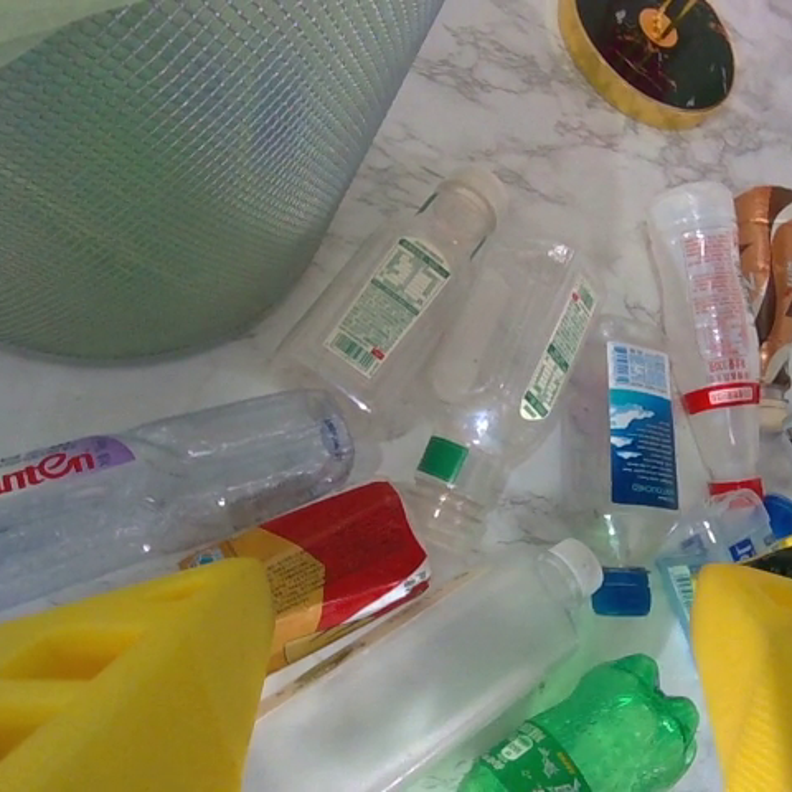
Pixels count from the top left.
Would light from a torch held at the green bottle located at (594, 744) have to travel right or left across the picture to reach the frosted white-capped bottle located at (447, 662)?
left
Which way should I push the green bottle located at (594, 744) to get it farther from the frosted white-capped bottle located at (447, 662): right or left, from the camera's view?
right
